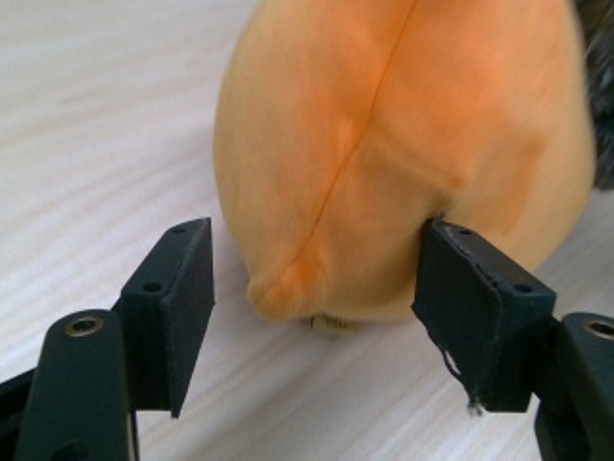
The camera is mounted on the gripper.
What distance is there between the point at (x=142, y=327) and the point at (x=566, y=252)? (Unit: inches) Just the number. 8.3
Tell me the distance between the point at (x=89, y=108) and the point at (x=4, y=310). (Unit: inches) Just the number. 4.3
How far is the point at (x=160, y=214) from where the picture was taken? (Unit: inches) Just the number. 6.9
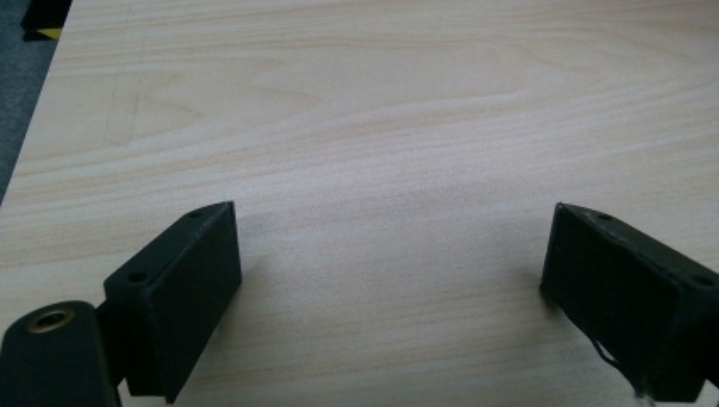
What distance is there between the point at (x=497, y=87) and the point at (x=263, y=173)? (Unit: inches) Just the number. 4.4
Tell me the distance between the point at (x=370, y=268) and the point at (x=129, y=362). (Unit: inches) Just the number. 3.1
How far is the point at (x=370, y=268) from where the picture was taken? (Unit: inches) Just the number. 5.1
